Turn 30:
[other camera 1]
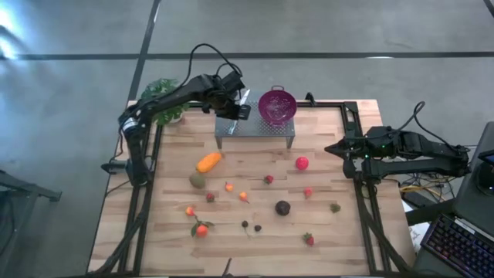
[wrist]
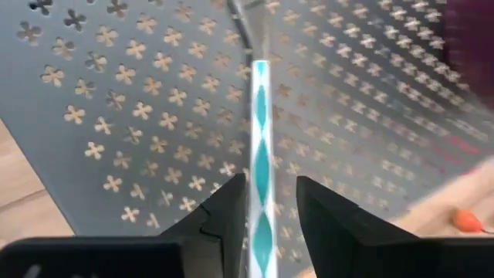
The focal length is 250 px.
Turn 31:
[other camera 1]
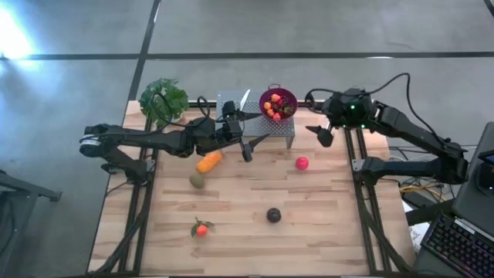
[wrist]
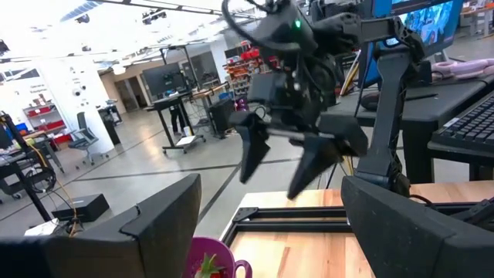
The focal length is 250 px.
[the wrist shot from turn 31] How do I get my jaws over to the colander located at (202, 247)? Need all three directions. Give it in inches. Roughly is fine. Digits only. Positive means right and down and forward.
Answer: [-3, 8, 7]
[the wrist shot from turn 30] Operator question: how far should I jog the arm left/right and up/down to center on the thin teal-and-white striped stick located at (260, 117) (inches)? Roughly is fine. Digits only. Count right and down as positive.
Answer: [0, -1]
